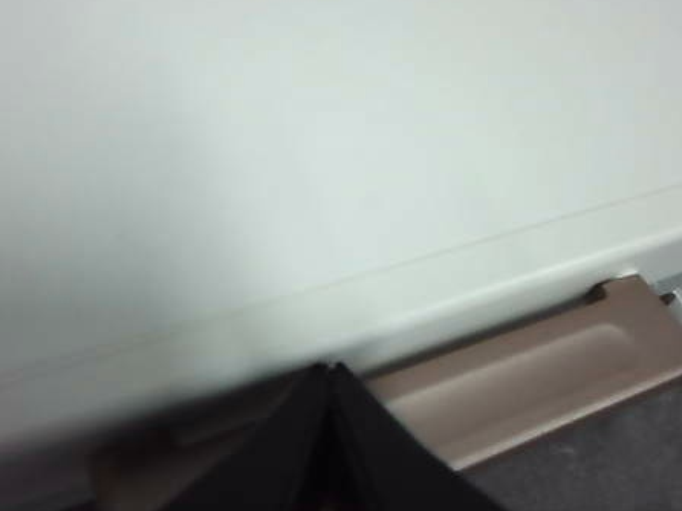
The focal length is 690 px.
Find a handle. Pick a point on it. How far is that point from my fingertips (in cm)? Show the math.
Where the fingertips would meet: at (334, 414), depth ≈ 12.3 cm
Handle: at (546, 386), depth ≈ 14.8 cm
Ahead = object depth - fingertip depth = 14.8 - 12.3 = 2.5 cm
Right of the fingertips ≈ 4.5 cm
Down from the fingertips ≈ 0.0 cm
Distance = √(ahead² + right² + down²) = √(2.5² + 4.5² + 0.0²) = 5.1 cm
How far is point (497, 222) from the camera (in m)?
0.155
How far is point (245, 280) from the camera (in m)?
0.136
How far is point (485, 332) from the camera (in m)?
0.157
